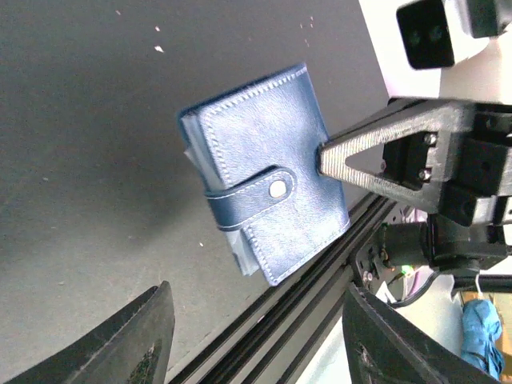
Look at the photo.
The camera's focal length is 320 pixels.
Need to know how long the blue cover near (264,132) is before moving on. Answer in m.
0.108 m
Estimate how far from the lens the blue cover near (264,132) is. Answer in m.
0.164 m
